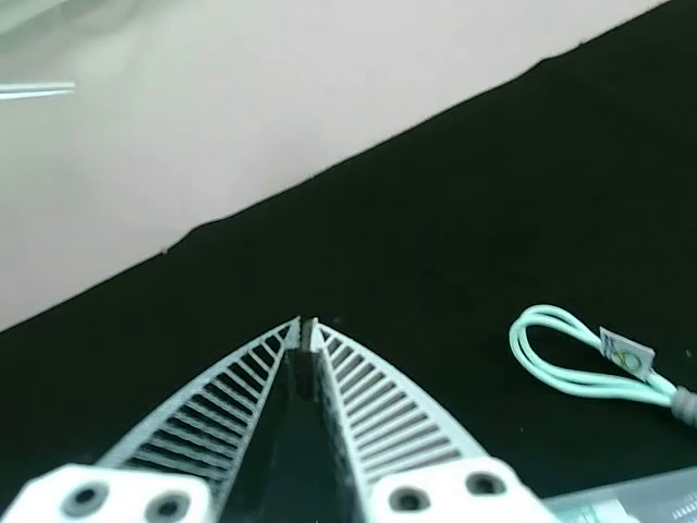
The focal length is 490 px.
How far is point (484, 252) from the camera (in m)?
0.364
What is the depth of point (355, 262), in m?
0.390
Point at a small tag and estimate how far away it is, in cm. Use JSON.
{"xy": [626, 354], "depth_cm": 28.5}
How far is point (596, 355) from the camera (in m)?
0.295
